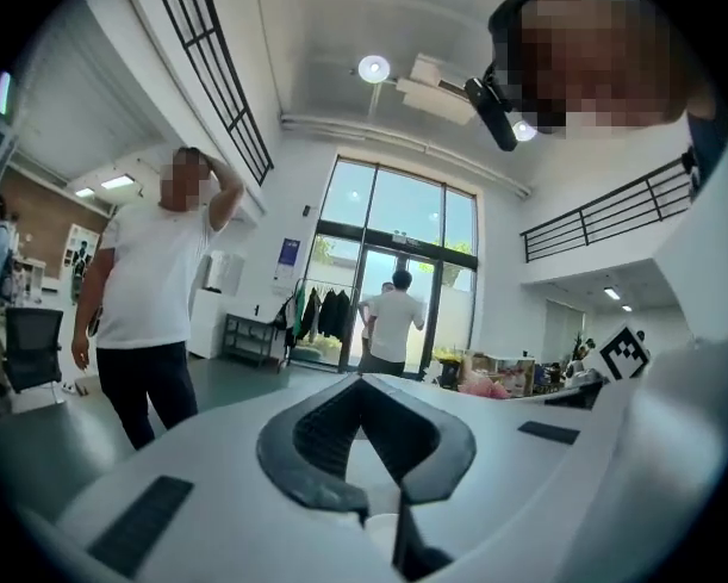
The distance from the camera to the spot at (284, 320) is 8.6 ft.
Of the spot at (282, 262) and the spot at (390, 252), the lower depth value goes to the spot at (282, 262).
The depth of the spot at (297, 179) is 10.0 ft.
